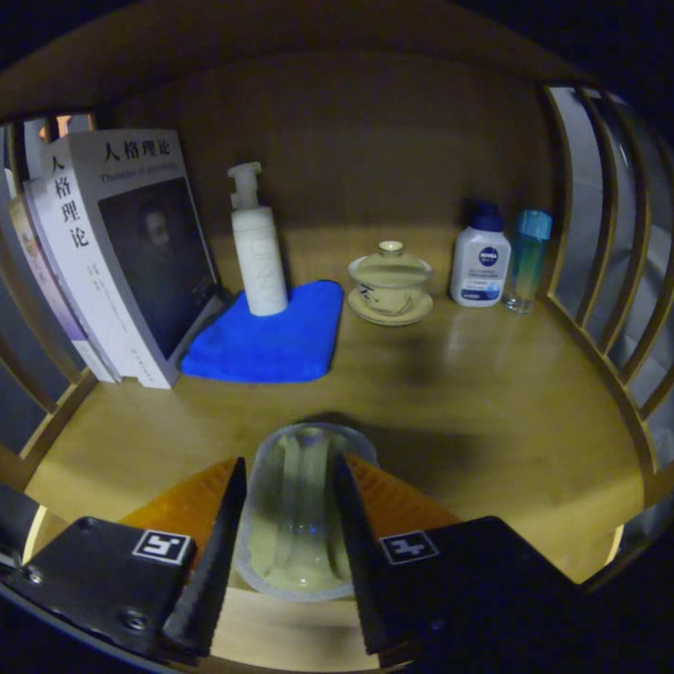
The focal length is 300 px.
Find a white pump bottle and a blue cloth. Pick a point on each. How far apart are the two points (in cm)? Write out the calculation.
White pump bottle: pixel (254, 227), depth ~ 27.2 cm
Blue cloth: pixel (257, 349), depth ~ 26.1 cm
Gap in the image plane ~ 13.5 cm
Depth gap = 27.2 - 26.1 = 1.1 cm
Straight-line distance = sqrt(gap in the image plane**2 + depth gap**2) = sqrt(13.5**2 + 1.1**2) = 13.5 cm
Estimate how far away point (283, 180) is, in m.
0.271
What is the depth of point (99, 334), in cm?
23.0
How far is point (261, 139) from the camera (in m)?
0.239
